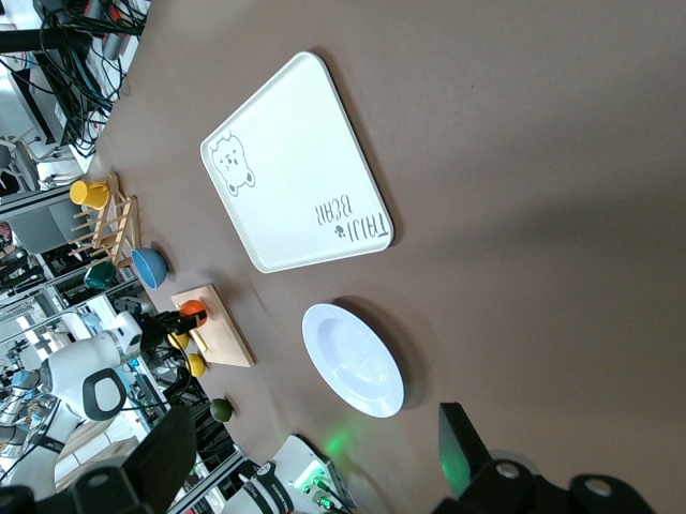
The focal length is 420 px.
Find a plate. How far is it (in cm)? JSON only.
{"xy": [348, 353], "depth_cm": 72.0}
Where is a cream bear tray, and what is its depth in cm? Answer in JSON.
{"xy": [286, 166], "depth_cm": 62.3}
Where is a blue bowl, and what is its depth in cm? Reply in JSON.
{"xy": [148, 262], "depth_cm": 118.0}
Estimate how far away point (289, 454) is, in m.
1.04
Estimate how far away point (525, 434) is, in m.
0.53
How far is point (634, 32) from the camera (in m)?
0.29
